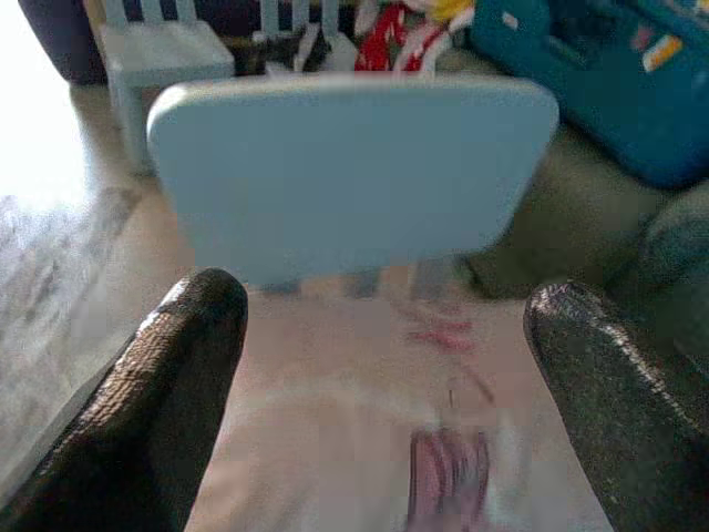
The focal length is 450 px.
Of the two, the pillow at (388, 442) and the point at (49, 164), which one is farther back?
Answer:
the point at (49, 164)
Find out if the point at (369, 222) is farther than 0.8 m from the camera
Answer:
nope
Q: distance between the pillow at (388, 442) and the point at (40, 221)?
Answer:
1.082 m
What is the depth value of the point at (291, 272)?
Answer:
0.427 m
Estimate the distance between the camera and the point at (512, 451).
Answer:
0.362 m
Depth reading at the point at (463, 374)?
Answer:
0.397 m
2.1 m: is the point at (40, 221) farther than that from the camera?
Answer:
nope
Find the real distance, not the image one, between the point at (369, 222) and the point at (291, 272).
Answer:
0.087 m
